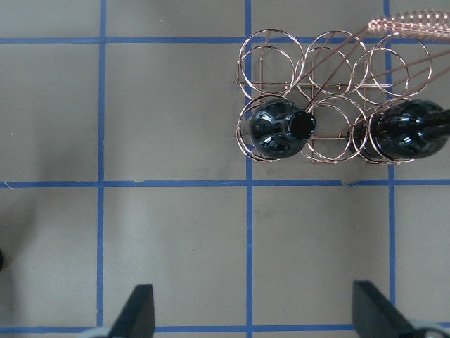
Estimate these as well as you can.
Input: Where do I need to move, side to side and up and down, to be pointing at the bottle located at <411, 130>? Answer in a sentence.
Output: Aiming the tool tip at the bottle located at <411, 130> without moving forward requires 7.9 in right and 3.1 in up.
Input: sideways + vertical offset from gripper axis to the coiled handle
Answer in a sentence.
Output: The planar move that aligns the end effector with the coiled handle is 4.9 in right and 5.9 in up.
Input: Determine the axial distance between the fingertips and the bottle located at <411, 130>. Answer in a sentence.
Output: In the pointing direction, the distance still to close between the jaws and the bottle located at <411, 130> is 8.9 in.
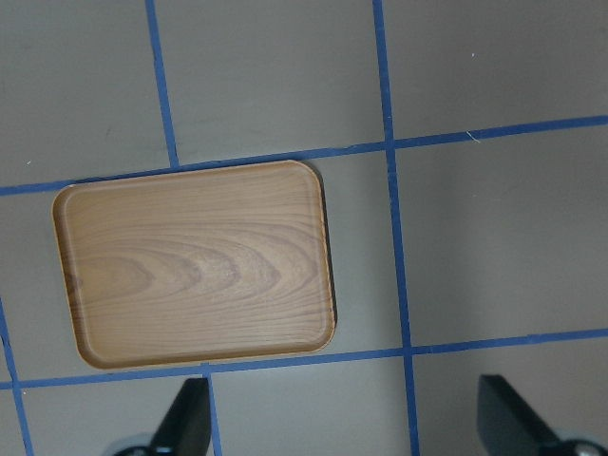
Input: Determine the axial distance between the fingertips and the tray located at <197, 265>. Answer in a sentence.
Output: In the pointing direction, the distance still to close between the jaws and the tray is 13.9 in.
